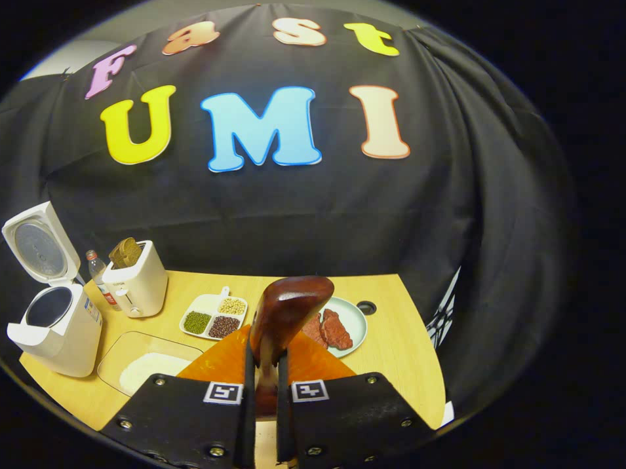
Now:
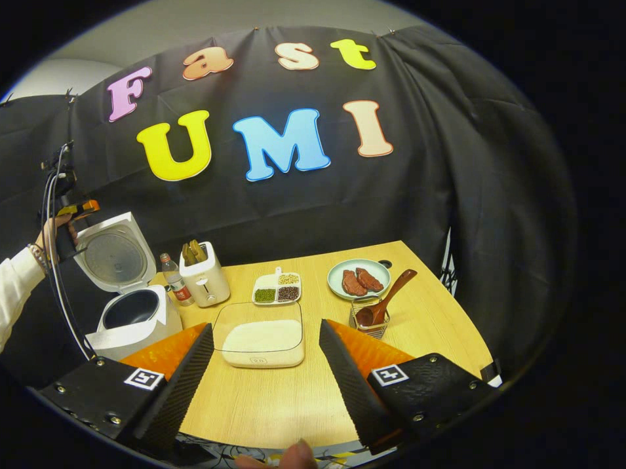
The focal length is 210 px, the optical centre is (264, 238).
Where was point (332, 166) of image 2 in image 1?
[322, 164]
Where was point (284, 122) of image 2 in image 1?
[266, 101]
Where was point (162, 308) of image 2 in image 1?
[69, 314]
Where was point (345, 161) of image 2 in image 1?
[341, 159]
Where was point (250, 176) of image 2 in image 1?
[213, 165]
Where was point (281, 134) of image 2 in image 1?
[260, 116]
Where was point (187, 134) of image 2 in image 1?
[147, 112]
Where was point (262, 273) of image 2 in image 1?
[206, 290]
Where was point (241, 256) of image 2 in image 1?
[194, 263]
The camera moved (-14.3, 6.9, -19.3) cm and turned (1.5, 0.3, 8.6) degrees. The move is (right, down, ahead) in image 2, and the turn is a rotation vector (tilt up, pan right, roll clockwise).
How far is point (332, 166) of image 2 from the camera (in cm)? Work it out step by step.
Match in image 1: (322, 164)
Lens distortion: too large to triangulate
Depth by eye: about 78.5 cm
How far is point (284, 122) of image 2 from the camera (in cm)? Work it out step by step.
Match in image 1: (266, 101)
Lens distortion: too large to triangulate
Depth by eye: about 71.8 cm
